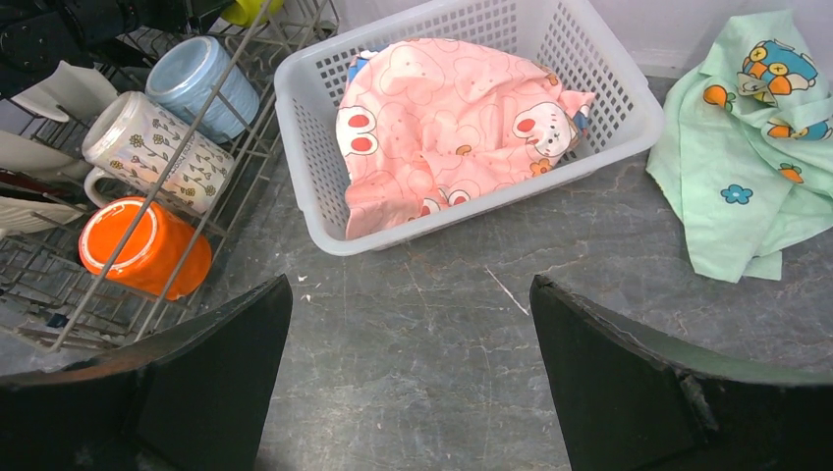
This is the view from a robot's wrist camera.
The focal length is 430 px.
Name the horizontal direction in the image that the orange mug at pixel (145, 262) should be moved to align with the gripper.
Answer:
Right.
Picture the camera frozen in place: which way must the patterned mug at pixel (134, 136) move to reach the horizontal centre of the image?
Answer:
Right.
In the displayed image, does the orange mug at pixel (145, 262) lie down or up relative to the patterned mug at pixel (134, 136)?
Answer:
Down.
